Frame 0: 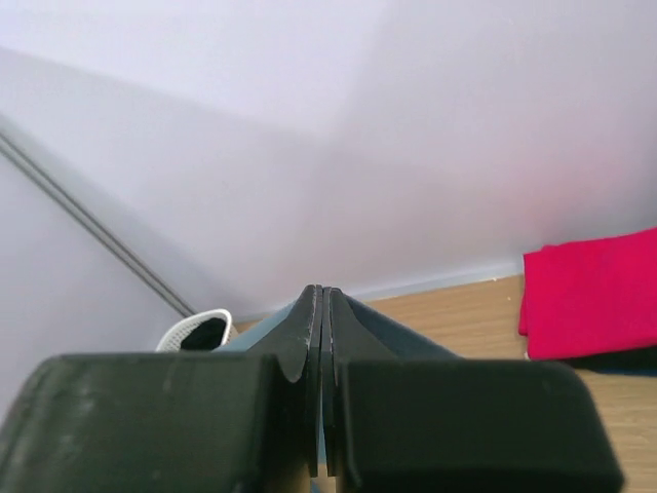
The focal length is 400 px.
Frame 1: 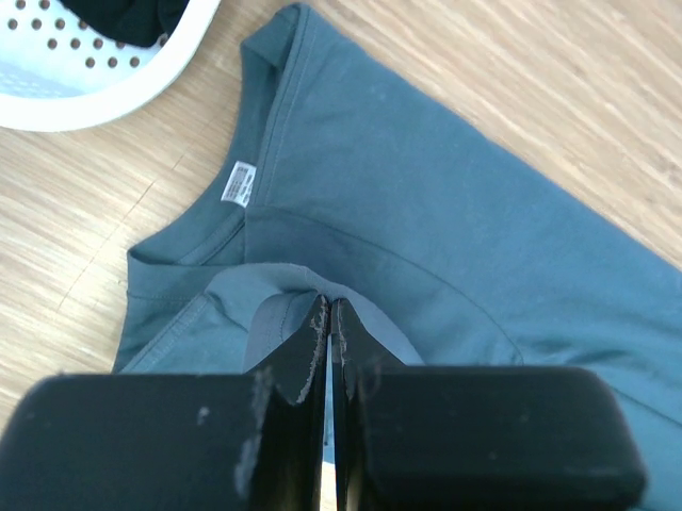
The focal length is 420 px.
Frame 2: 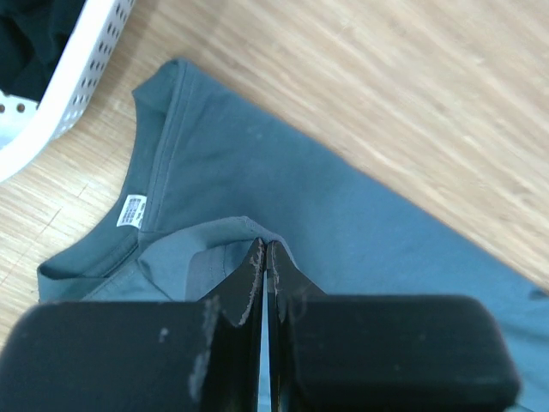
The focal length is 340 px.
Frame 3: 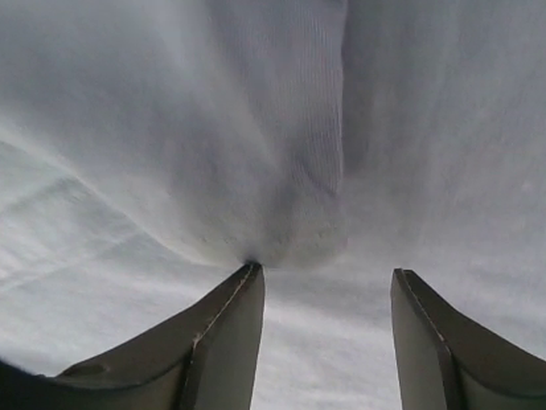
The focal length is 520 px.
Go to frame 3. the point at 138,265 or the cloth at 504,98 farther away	the point at 138,265
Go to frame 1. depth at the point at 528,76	0.283 meters
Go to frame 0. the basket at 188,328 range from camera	1.060 meters
